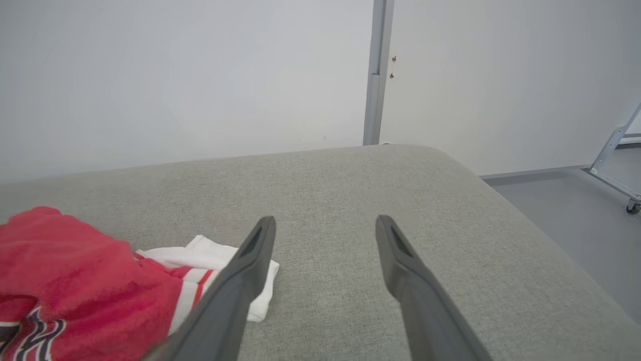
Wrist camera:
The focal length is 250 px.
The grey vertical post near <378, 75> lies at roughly 0.605 m from the camera.
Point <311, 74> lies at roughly 0.546 m from the camera.
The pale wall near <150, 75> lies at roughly 0.485 m from the camera.
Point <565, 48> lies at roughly 0.668 m from the camera.
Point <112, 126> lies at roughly 0.520 m from the camera.
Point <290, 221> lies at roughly 0.285 m from the camera.
